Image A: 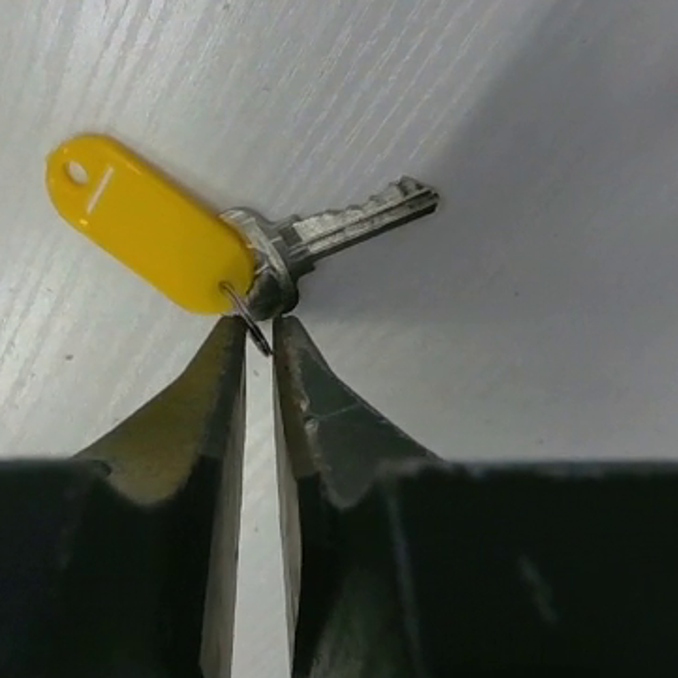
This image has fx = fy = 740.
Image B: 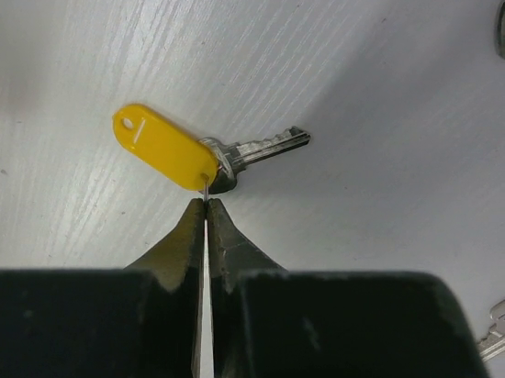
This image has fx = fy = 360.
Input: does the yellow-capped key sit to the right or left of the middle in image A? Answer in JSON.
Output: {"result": "left"}
